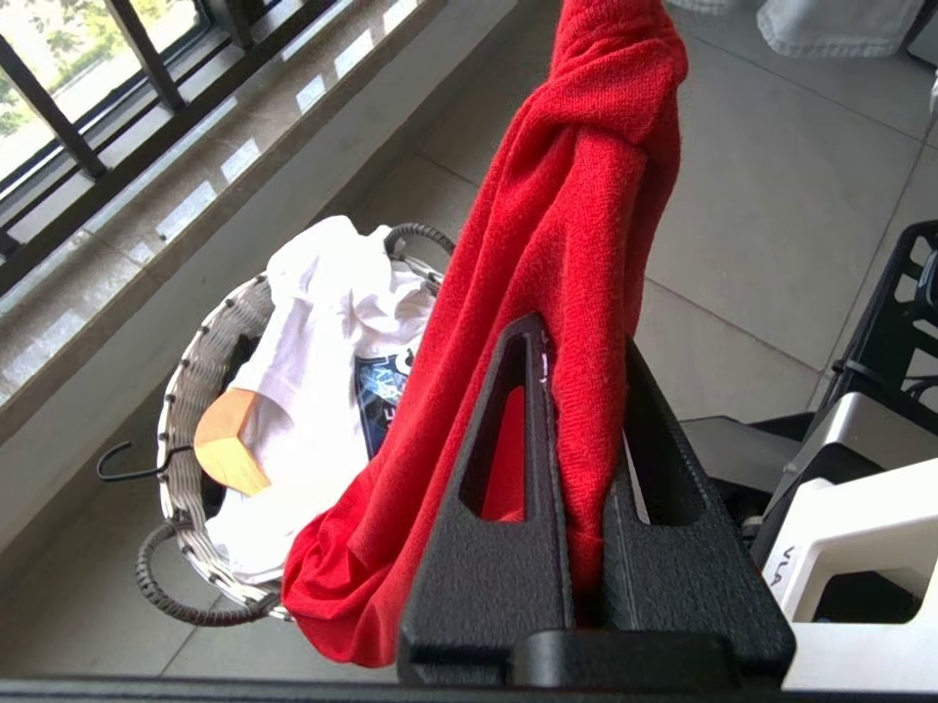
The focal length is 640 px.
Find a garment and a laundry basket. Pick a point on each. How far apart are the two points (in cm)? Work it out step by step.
Garment: pixel (324, 372), depth ≈ 66.6 cm
Laundry basket: pixel (234, 323), depth ≈ 70.2 cm
Gap in the image plane ≈ 12.4 cm
Depth gap = 70.2 − 66.6 = 3.6 cm
Straight-line distance = √(gap in the image plane² + depth gap²) = √(12.4² + 3.6²) = 12.9 cm
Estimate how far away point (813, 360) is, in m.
1.08
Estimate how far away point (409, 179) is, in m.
1.18
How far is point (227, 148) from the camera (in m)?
0.85
